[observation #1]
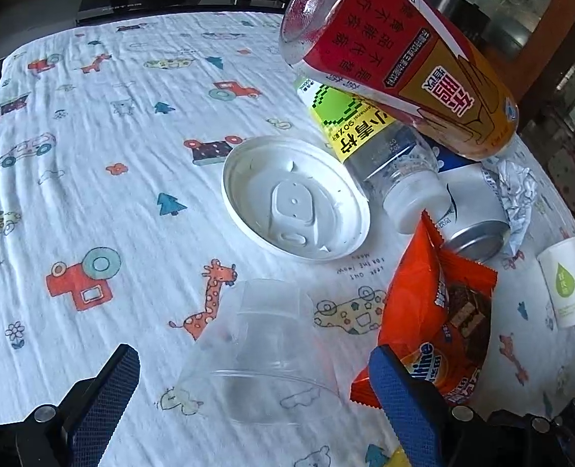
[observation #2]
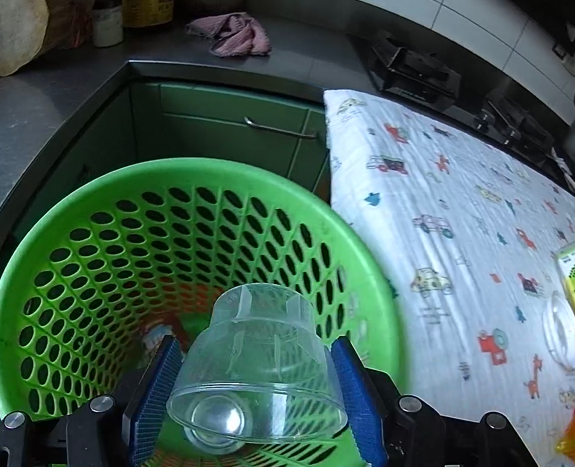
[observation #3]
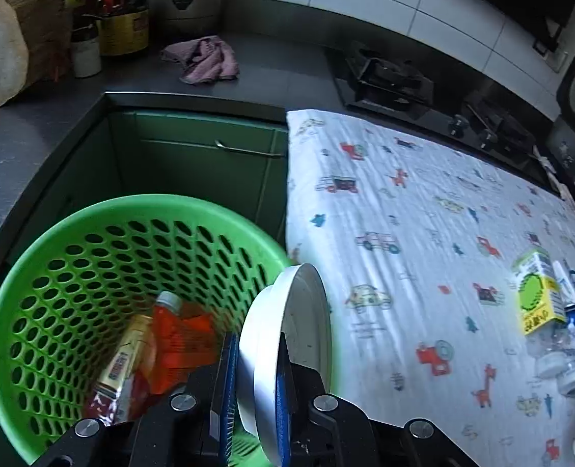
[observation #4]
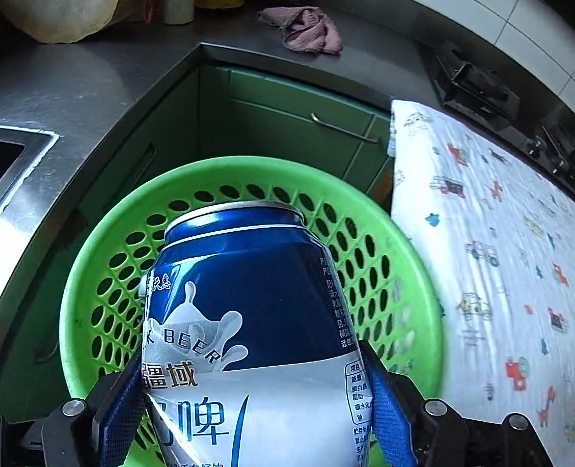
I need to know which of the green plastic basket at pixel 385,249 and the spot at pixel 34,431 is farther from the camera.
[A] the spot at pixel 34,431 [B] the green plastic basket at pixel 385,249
B
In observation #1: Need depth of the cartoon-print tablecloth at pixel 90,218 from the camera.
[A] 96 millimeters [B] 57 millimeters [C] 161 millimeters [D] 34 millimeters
C
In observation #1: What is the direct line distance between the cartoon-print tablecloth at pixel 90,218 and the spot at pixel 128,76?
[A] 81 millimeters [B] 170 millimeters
B
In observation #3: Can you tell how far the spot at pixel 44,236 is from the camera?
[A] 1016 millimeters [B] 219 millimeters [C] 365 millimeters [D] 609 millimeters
B
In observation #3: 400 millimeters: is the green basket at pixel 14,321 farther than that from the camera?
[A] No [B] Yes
A
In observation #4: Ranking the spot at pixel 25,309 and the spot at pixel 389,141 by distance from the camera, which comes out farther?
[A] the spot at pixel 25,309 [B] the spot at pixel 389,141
B
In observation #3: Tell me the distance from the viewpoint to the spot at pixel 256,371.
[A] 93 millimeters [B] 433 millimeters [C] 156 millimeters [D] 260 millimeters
A
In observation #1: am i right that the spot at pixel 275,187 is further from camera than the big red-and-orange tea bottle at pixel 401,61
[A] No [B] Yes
B
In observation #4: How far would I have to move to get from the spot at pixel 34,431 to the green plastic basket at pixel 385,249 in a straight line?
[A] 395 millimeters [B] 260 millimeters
B
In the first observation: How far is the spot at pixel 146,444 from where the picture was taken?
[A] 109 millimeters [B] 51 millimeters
A
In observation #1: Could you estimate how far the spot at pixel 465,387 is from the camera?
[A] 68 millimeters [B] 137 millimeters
B
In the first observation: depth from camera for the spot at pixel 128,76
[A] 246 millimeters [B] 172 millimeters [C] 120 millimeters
A
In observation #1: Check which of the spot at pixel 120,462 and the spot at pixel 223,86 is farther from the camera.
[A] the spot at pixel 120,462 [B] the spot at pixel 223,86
B
